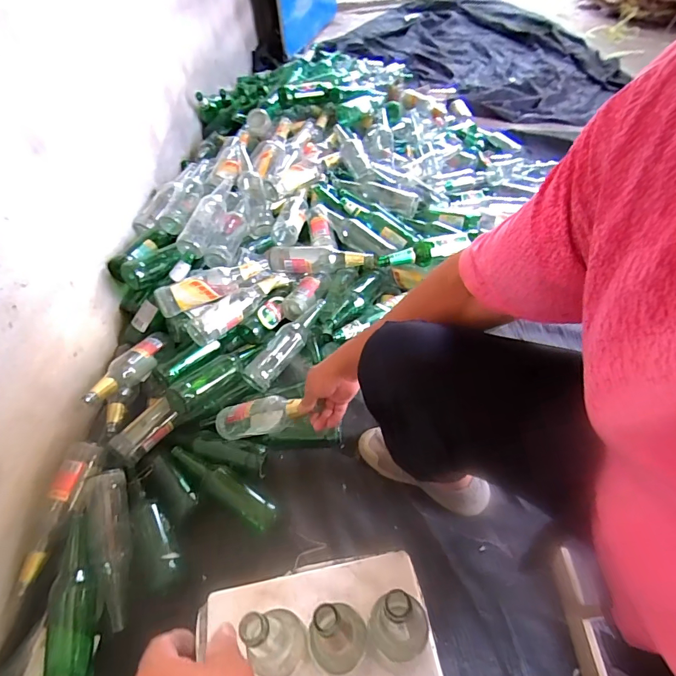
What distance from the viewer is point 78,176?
43.76 inches

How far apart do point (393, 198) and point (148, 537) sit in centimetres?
103.9

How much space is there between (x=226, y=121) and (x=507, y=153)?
1004 mm

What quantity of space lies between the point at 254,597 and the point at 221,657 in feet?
1.34

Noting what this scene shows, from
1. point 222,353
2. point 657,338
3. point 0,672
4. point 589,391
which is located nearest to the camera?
point 657,338

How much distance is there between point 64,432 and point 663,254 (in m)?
0.98

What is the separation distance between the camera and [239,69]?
91.33 inches

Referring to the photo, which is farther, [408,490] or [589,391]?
[408,490]

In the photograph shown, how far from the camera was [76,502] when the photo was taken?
0.77m

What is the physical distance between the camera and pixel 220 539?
78.8 cm

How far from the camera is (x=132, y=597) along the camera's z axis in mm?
707

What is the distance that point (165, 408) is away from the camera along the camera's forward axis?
919mm

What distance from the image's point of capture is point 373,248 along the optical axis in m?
1.15

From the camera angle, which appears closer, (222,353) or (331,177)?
(222,353)

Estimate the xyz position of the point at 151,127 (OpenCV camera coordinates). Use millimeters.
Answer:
(-564, -637, 1290)

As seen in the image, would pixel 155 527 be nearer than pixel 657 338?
No

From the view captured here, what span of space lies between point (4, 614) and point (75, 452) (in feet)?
0.89

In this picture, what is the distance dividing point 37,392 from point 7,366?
81 mm

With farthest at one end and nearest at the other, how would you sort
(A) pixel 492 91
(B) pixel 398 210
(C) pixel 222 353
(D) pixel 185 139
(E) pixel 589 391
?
(A) pixel 492 91 > (D) pixel 185 139 > (B) pixel 398 210 > (C) pixel 222 353 > (E) pixel 589 391

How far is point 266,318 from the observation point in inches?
40.77

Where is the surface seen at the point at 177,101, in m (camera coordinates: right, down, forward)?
(-0.529, -0.783, 1.409)

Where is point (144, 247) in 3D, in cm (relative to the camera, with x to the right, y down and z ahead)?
(-47.6, -22.2, 104.9)

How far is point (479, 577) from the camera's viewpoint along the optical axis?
29.35 inches
